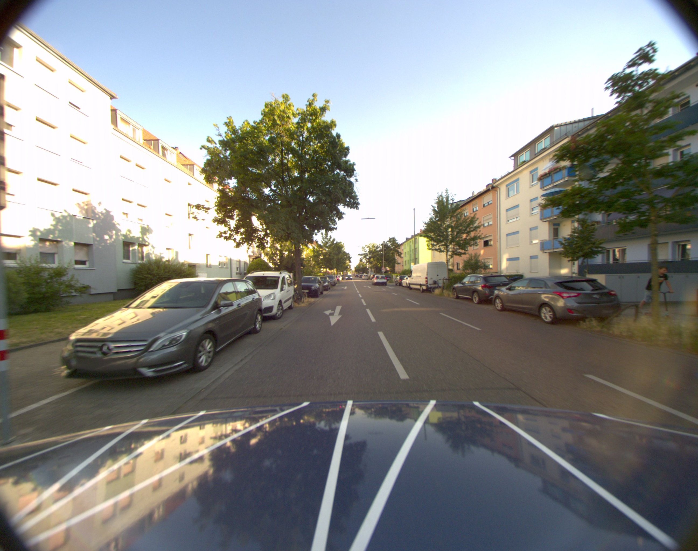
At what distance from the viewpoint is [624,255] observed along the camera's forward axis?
17700mm

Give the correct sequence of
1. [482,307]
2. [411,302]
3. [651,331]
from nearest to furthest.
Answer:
1. [651,331]
2. [482,307]
3. [411,302]

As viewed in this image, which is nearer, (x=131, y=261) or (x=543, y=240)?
(x=131, y=261)

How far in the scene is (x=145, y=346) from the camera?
3403 mm

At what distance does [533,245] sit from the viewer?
24.5 metres

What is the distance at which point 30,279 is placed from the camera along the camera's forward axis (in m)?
9.26

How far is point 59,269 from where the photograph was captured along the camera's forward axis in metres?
12.0

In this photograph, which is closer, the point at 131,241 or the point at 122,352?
the point at 122,352

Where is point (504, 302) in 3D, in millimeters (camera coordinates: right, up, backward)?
(6225, -959, -9915)

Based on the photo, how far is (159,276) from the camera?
15.4 metres

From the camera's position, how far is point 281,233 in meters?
9.86

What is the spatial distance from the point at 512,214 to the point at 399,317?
86.9 feet

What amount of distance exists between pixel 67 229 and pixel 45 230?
944 mm

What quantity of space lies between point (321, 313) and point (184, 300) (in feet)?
21.9

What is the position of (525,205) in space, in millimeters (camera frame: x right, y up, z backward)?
(18212, 7580, -25472)

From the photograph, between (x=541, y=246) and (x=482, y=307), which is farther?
(x=541, y=246)

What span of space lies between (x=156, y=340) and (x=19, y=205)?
14.0 metres

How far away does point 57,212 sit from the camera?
11908 mm

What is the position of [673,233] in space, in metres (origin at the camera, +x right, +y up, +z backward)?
(19.36, 2.69, -14.67)

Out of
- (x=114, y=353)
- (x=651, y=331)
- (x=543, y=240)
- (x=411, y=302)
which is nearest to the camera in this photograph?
(x=114, y=353)

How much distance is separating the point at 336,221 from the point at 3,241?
1426cm

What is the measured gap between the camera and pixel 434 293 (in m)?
19.2

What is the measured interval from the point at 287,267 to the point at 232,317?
3415 centimetres
